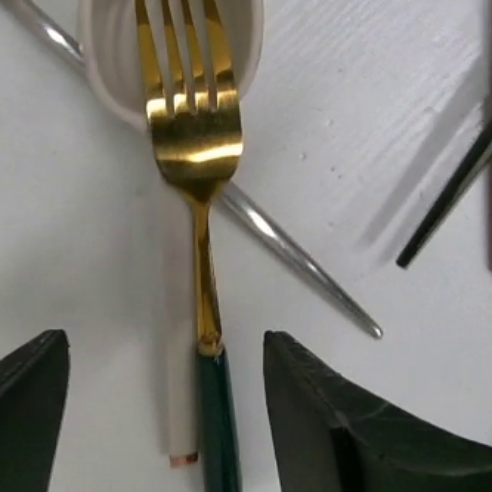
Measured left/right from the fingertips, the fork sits 1 cm right.
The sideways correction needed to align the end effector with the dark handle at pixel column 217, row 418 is 2 cm right.
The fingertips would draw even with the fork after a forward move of 4 cm.
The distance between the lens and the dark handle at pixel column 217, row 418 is 20 cm.
